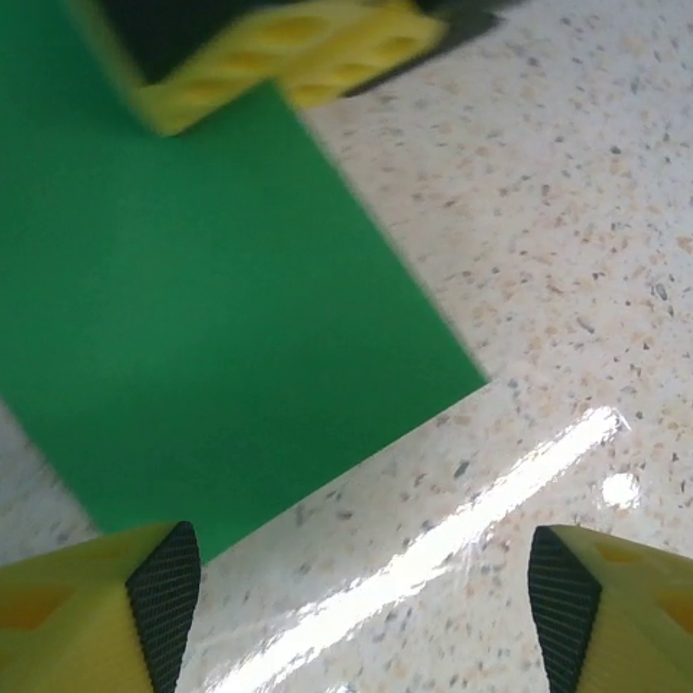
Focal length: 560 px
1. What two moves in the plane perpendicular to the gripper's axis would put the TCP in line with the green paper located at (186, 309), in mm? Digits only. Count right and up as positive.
-40, 23
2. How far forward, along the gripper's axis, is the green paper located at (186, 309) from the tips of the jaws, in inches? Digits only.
1.8
